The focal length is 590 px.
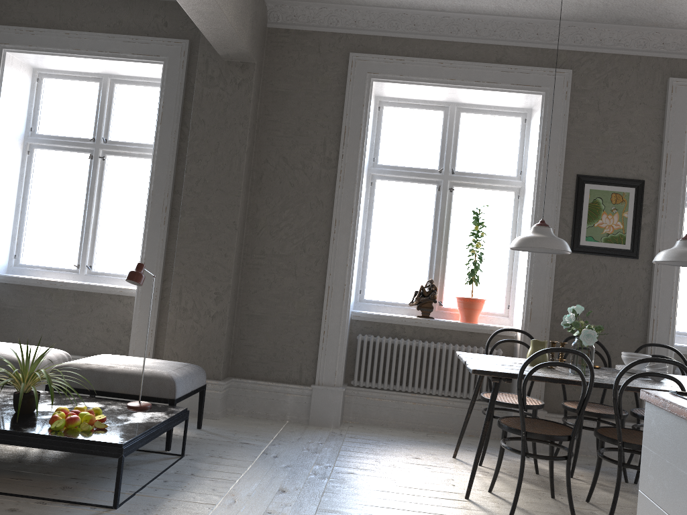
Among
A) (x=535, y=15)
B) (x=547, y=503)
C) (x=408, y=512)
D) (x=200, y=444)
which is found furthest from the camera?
(x=535, y=15)

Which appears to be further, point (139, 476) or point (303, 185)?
point (303, 185)

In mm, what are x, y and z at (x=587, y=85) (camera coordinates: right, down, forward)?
(1722, -1358, 4689)

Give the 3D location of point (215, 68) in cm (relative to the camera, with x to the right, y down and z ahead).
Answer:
(-121, -149, 466)

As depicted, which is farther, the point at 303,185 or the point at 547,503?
the point at 303,185

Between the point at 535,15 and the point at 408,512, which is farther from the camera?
the point at 535,15

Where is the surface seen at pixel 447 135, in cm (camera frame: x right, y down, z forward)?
(67, -105, 510)

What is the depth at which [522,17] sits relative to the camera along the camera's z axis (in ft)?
15.0

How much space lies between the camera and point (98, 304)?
16.5ft

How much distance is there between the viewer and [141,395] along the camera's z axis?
3647mm

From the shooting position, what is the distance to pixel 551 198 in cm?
463

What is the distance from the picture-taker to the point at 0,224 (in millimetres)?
5102

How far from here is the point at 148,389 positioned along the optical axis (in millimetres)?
3647

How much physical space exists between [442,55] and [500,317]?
220 cm

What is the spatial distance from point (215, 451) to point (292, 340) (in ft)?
3.95

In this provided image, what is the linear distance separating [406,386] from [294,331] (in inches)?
39.6

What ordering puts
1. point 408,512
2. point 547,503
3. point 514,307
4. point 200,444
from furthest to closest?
1. point 514,307
2. point 200,444
3. point 547,503
4. point 408,512

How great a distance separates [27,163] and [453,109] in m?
3.82

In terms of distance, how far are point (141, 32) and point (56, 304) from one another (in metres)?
2.39

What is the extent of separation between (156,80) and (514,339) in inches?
149

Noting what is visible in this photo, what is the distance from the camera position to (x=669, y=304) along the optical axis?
4544 millimetres

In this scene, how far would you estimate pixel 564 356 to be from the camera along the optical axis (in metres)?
4.35

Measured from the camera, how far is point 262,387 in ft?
15.3
